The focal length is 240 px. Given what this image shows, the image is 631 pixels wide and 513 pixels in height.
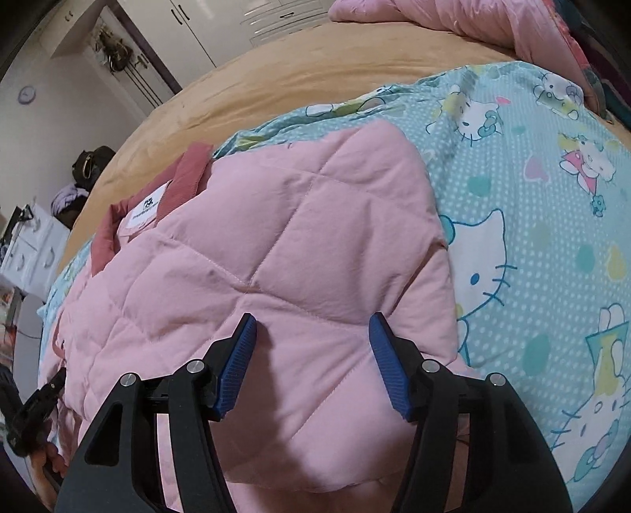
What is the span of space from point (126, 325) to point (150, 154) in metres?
0.537

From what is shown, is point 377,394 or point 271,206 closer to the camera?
point 377,394

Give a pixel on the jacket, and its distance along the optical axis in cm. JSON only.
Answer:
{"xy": [277, 237], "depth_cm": 12.2}

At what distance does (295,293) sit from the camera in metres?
0.114

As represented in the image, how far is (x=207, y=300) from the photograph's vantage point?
12.1 cm

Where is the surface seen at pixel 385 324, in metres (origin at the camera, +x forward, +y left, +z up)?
(0.099, -0.031, -0.028)

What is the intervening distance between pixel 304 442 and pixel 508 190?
0.200m

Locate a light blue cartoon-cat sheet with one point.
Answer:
[532,237]

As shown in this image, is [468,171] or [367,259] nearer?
[367,259]

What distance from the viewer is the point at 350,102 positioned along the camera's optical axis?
0.233 metres

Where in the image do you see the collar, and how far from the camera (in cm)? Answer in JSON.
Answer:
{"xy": [189, 166], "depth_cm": 21.9}

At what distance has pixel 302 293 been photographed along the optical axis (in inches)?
4.48

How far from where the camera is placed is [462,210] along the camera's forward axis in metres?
0.137

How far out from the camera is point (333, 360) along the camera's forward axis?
100 millimetres

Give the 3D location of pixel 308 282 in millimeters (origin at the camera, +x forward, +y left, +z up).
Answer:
(113, 3, -11)

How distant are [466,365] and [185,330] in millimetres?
148

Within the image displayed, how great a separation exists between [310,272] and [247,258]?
0.114 feet

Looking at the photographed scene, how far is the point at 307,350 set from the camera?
4.05 inches

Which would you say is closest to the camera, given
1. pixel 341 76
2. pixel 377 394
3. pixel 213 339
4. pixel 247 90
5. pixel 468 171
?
pixel 377 394

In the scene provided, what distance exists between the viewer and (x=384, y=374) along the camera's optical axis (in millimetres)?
84
